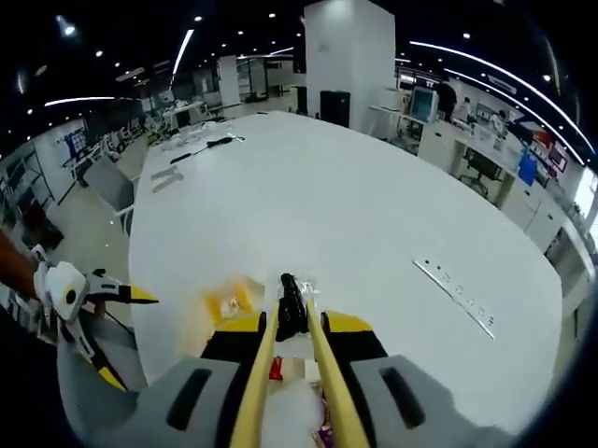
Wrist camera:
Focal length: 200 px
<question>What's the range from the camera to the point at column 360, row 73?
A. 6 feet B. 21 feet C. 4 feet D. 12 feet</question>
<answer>A. 6 feet</answer>
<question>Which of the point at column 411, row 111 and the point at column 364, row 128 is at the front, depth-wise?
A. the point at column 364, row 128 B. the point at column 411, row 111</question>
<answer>B. the point at column 411, row 111</answer>
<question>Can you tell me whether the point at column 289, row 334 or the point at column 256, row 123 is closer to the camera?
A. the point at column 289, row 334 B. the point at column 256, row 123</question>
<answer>A. the point at column 289, row 334</answer>
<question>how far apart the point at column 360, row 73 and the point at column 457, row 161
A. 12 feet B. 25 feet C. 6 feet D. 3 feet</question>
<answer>C. 6 feet</answer>
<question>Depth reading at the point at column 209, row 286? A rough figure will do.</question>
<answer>1 foot</answer>
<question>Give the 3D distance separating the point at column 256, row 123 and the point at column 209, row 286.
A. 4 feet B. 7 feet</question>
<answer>A. 4 feet</answer>
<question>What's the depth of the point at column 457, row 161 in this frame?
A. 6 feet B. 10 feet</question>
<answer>A. 6 feet</answer>
